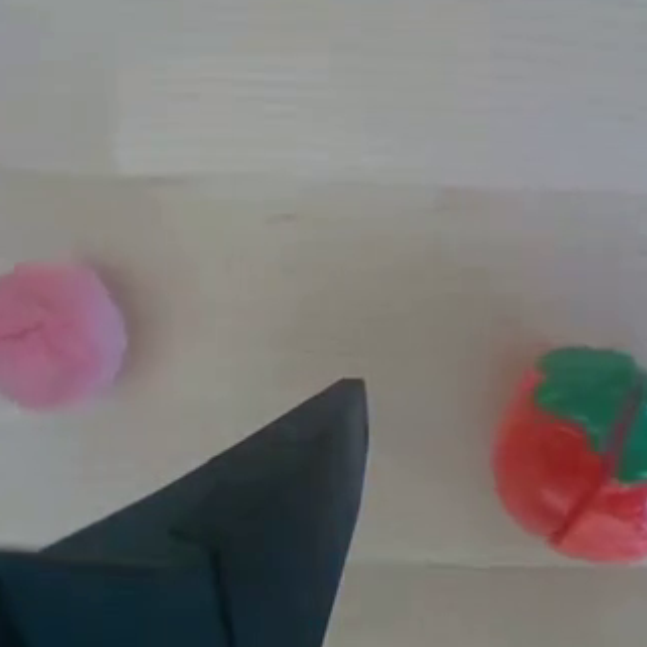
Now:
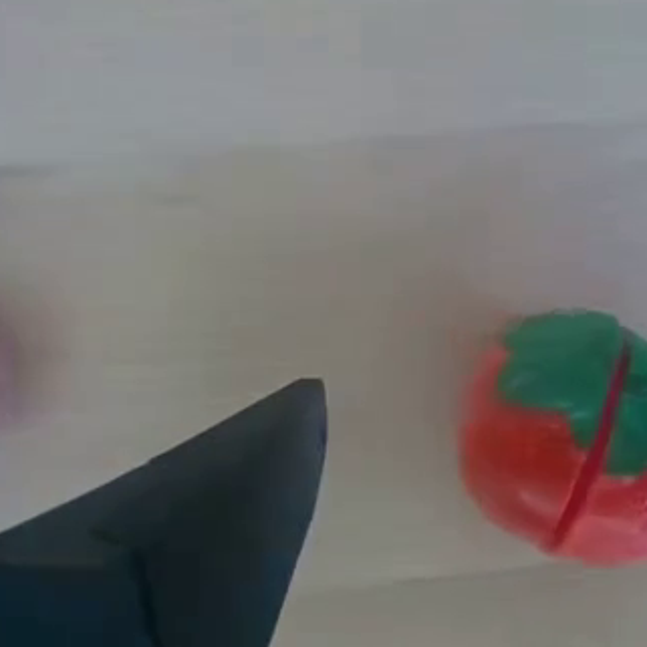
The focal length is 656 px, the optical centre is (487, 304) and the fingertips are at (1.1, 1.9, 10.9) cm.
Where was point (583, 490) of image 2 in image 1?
[590, 492]
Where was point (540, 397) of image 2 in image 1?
[566, 410]
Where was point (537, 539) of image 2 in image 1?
[546, 532]
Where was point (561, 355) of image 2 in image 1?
[586, 381]
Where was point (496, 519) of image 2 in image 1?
[515, 512]
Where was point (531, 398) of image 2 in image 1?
[558, 410]
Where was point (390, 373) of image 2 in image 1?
[440, 381]
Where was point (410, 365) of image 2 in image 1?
[457, 376]
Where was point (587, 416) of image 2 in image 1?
[601, 430]
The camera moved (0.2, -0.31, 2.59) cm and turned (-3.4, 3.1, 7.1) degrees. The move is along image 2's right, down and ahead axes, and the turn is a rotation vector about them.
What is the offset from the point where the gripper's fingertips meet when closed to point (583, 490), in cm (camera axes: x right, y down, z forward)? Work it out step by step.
Match in image 1: (590, 492)
Lens distortion: small
With the camera's turn undone = (590, 492) rotated by (3.4, -3.1, -7.1) degrees = (572, 438)
Parallax in y = 438 - 490 = -52 px
Pixels from centre = 438 - 304 = 134 px
Depth = (focal length * move down - pixels from centre * move ahead) / parallax = (656 * (-0.31) - 134 * 2.59) / (-52) = (-203.36 - 347.06) / (-52) = -550.42 / (-52) = 10.6 cm
Right of the camera = (x - centre x) * depth / focal length = (583 - 487) * 10.6 / 656 = 1.6 cm
Down from the camera = (y - centre y) * depth / focal length = (490 - 304) * 10.6 / 656 = 3.0 cm
From the fingertips = (right, down, depth) - fingertips = (1.6, 3.0, 10.6) - (1.1, 1.9, 10.9) = (0.5, 1.1, -0.3) cm
Between the fingers? yes
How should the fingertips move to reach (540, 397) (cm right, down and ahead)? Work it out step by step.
Match in image 1: (566, 410)
Lens distortion: small
With the camera's turn undone = (566, 410) rotated by (3.4, -3.1, -7.1) degrees = (540, 362)
Parallax in y = 362 - 397 = -35 px
Pixels from centre = 362 - 304 = 58 px
Depth = (focal length * move down - pixels from centre * move ahead) / parallax = (656 * (-0.31) - 58 * 2.59) / (-35) = (-203.36 - 150.22) / (-35) = -353.58 / (-35) = 10.1 cm
Right of the camera = (x - centre x) * depth / focal length = (540 - 487) * 10.1 / 656 = 0.8 cm
Down from the camera = (y - centre y) * depth / focal length = (397 - 304) * 10.1 / 656 = 1.4 cm
From the fingertips = (right, down, depth) - fingertips = (0.8, 1.4, 10.1) - (1.1, 1.9, 10.9) = (-0.3, -0.5, -0.8) cm
Between the fingers? yes
